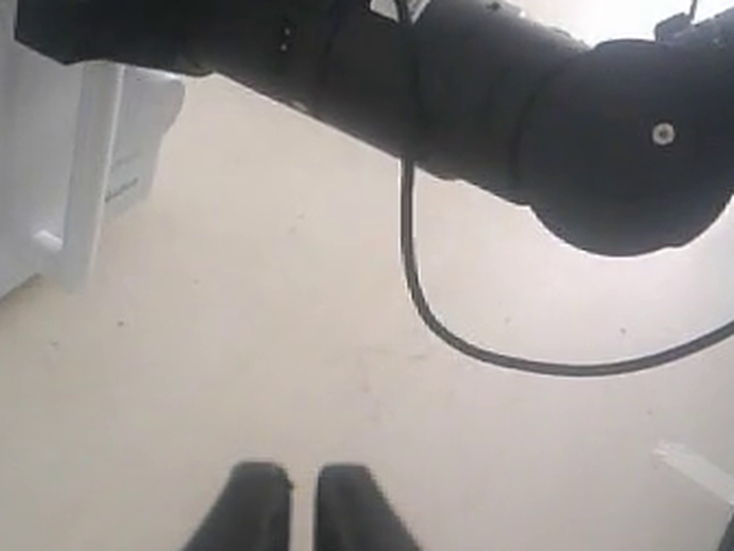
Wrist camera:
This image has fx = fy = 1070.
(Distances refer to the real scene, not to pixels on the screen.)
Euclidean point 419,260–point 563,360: 11.0 cm.
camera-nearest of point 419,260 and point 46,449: Point 46,449.
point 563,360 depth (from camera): 65.5 cm.
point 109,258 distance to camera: 62.2 cm.
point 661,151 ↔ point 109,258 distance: 37.8 cm.
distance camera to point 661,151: 33.0 cm.
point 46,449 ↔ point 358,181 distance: 29.9 cm.
